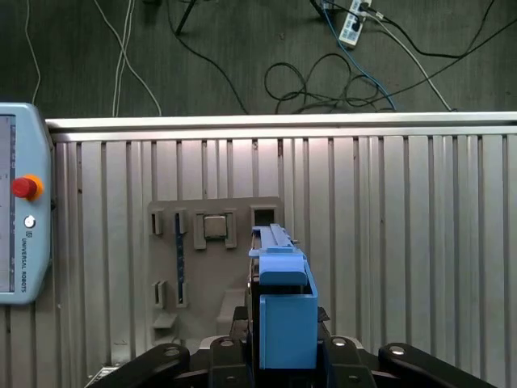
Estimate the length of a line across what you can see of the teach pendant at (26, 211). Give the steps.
Physical size ≈ 29.4 cm
Opposite edges: (26, 103), (26, 303)
Size in the image = 303 - 103 = 200 px
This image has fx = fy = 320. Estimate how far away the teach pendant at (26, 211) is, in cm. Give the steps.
Distance = focal length * physical size / size in the image = 320 * 29.4 / 200 = 47.0 cm
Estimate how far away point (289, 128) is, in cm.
50.9
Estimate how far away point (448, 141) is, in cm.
50.7
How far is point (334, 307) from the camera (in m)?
0.51
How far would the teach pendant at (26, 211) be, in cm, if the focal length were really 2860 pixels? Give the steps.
Distance = focal length * physical size / size in the image = 2860 * 29.4 / 200 = 420.4 cm
